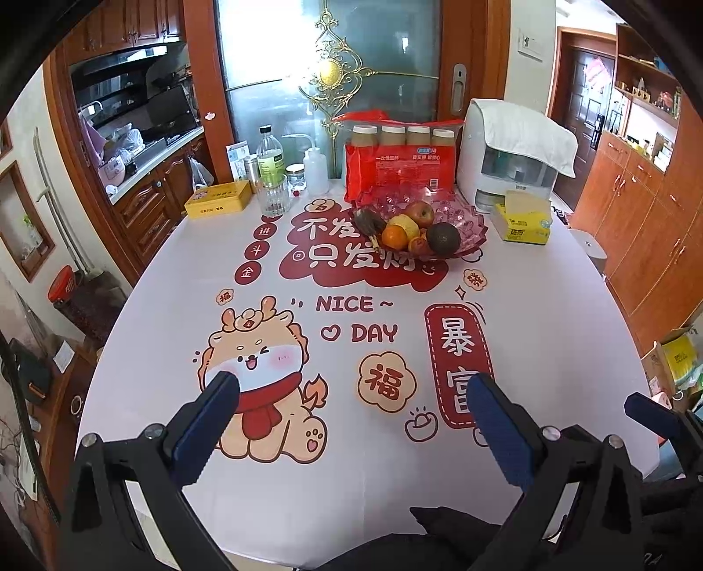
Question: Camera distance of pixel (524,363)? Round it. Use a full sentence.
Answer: In camera coordinates, pixel (524,363) has a depth of 36 centimetres.

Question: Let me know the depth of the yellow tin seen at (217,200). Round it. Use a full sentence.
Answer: Looking through the camera, the yellow tin seen at (217,200) is about 63 centimetres away.

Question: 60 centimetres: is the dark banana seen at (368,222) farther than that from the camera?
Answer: no

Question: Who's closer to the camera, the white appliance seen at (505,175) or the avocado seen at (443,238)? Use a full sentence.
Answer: Between the avocado seen at (443,238) and the white appliance seen at (505,175), the nearer to the camera turns out to be the avocado.

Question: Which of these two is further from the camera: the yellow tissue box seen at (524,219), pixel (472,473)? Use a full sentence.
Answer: Of the pair the yellow tissue box seen at (524,219) and pixel (472,473), the one farther out is the yellow tissue box seen at (524,219).

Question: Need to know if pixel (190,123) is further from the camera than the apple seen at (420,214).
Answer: yes

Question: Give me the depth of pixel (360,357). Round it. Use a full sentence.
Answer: Relative to the camera, pixel (360,357) sits at a depth of 38 centimetres.

